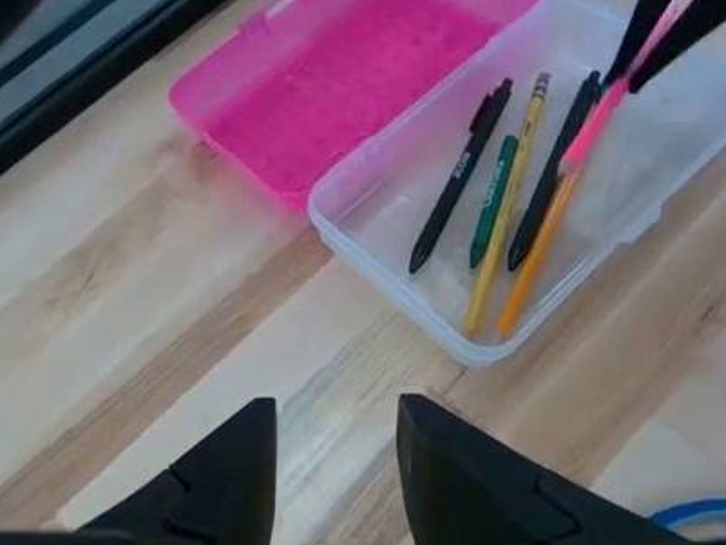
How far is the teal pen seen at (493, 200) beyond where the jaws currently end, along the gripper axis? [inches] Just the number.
9.2
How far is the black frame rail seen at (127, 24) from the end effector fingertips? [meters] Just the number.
0.419
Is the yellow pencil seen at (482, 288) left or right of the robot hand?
right
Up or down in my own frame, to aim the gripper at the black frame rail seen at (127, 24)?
up
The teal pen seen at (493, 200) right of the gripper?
yep
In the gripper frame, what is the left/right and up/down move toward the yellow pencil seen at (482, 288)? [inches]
right 3.6, down 1.3
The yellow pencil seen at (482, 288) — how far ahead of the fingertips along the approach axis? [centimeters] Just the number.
19.6
